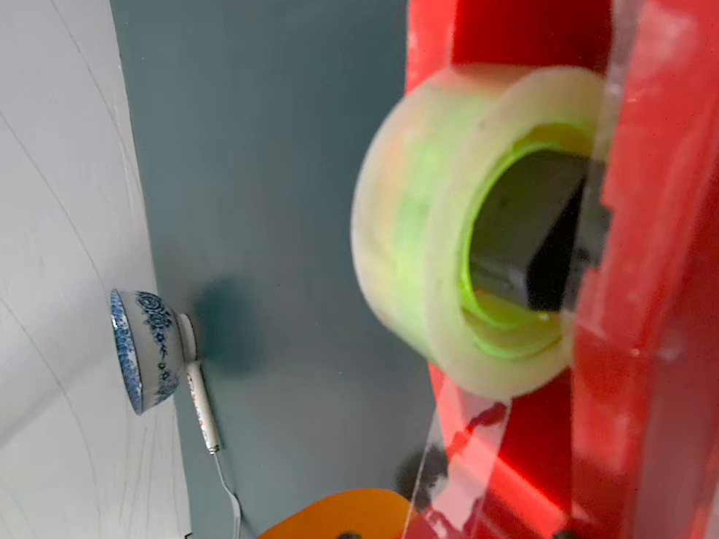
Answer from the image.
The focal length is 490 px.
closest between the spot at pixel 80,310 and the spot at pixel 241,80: The spot at pixel 241,80.
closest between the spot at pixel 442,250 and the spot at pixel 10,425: The spot at pixel 442,250.
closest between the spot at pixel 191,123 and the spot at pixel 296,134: The spot at pixel 296,134.
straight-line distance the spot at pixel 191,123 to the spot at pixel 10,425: 42.5 centimetres.
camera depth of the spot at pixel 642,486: 6.7 centimetres.
